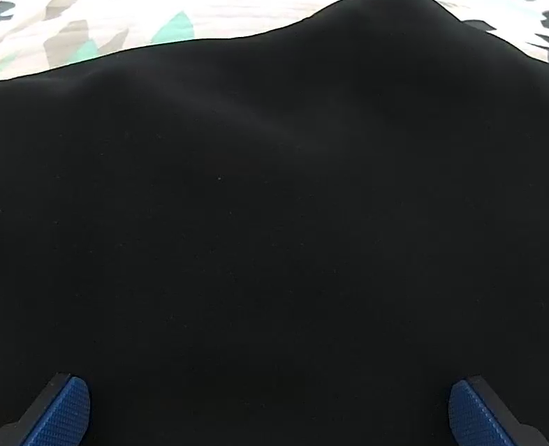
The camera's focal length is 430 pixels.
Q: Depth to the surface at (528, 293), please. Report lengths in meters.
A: 0.105 meters
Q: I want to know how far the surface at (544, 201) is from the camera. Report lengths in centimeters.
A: 11.6 centimeters
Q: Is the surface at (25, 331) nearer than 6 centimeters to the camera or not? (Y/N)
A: N
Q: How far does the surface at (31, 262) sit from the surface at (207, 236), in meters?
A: 0.054 meters
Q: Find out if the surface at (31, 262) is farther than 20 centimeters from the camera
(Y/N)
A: N
